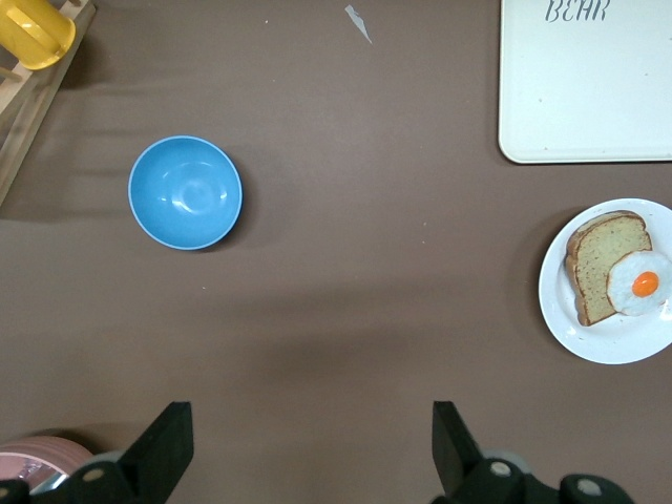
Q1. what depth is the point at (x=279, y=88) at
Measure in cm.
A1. Maybe 51.8 centimeters.

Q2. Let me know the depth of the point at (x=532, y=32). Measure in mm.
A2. 516 millimeters or so.

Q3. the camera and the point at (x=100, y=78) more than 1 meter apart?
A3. no

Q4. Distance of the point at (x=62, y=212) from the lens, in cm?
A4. Somewhere near 53.0 centimeters.

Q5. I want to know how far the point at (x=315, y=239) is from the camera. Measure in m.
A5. Close to 0.541 meters.

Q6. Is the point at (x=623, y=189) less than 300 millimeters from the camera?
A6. no

